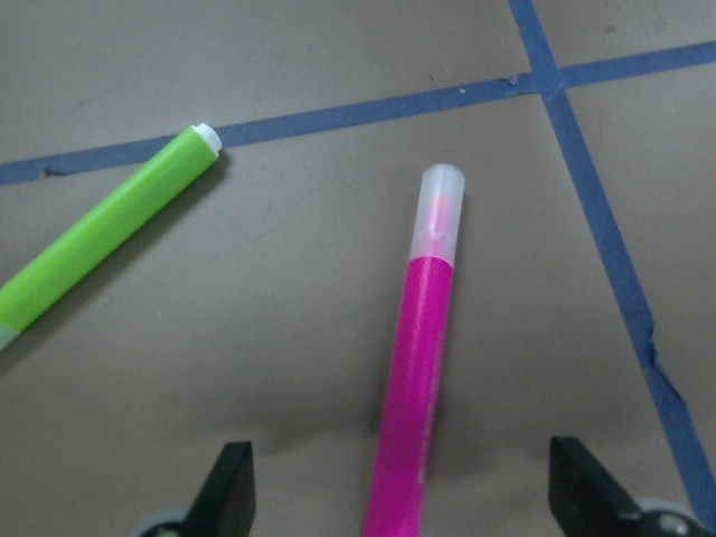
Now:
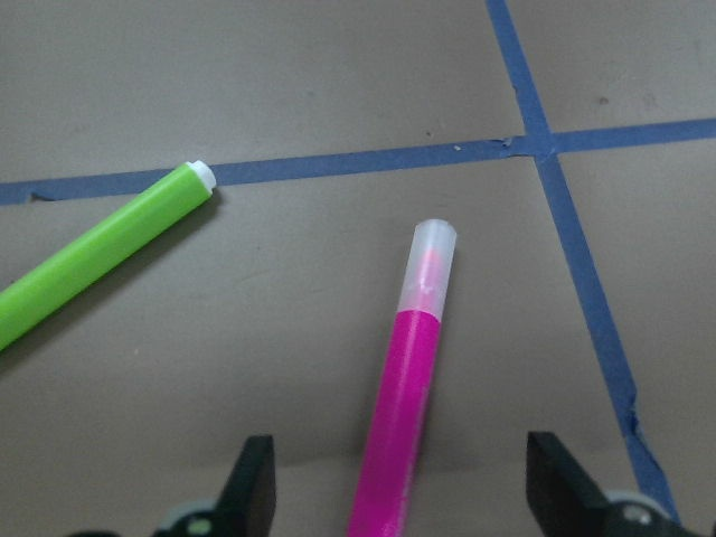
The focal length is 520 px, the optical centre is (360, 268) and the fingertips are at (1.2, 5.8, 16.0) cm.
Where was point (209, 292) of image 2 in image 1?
[224, 254]
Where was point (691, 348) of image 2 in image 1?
[709, 277]
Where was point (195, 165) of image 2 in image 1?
[199, 128]
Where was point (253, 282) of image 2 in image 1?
[266, 241]
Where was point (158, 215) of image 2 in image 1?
[167, 182]
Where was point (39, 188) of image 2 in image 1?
[51, 163]
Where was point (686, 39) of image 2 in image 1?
out of view
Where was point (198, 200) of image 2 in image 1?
[205, 164]
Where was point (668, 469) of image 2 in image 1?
[689, 398]
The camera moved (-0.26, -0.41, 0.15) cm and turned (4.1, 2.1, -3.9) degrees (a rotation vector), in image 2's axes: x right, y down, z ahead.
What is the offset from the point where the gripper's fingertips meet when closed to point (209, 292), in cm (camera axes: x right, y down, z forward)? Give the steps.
Match in image 1: (224, 254)
Lens distortion: small
Corrected for the turn = (224, 254) rotated by (-4.1, -2.1, 3.9) degrees = (203, 281)
Disparity in y = 281 − 292 = -11 px
Pixels from centre = 281 − 268 = 13 px
Depth = (focal length × move down − pixels from centre × move ahead) / disparity = (520 × (-0.41) − 13 × 0.15) / (-11) = (-213.2 − 1.95) / (-11) = -215.15 / (-11) = 19.6 cm
Right of the camera = (x − centre x) × depth / focal length = (209 − 360) × 19.6 / 520 = -5.7 cm
Down from the camera = (y − centre y) × depth / focal length = (292 − 268) × 19.6 / 520 = 0.9 cm
From the fingertips = (right, down, depth) − fingertips = (-5.7, 0.9, 19.6) − (1.2, 5.8, 16.0) = (-6.9, -4.9, 3.6) cm
Between the fingers? no
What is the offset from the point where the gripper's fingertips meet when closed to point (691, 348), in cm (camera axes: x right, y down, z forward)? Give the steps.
Match in image 1: (709, 277)
Lens distortion: small
Corrected for the turn = (709, 277) rotated by (-4.1, -2.1, 3.9) degrees = (681, 336)
Disparity in y = 336 − 348 = -12 px
Pixels from centre = 336 − 268 = 68 px
Depth = (focal length × move down − pixels from centre × move ahead) / disparity = (520 × (-0.41) − 68 × 0.15) / (-12) = (-213.2 − 10.2) / (-12) = -223.4 / (-12) = 18.6 cm
Right of the camera = (x − centre x) × depth / focal length = (691 − 360) × 18.6 / 520 = 11.8 cm
Down from the camera = (y − centre y) × depth / focal length = (348 − 268) × 18.6 / 520 = 2.9 cm
From the fingertips = (right, down, depth) − fingertips = (11.8, 2.9, 18.6) − (1.2, 5.8, 16.0) = (10.6, -2.9, 2.6) cm
Between the fingers? no
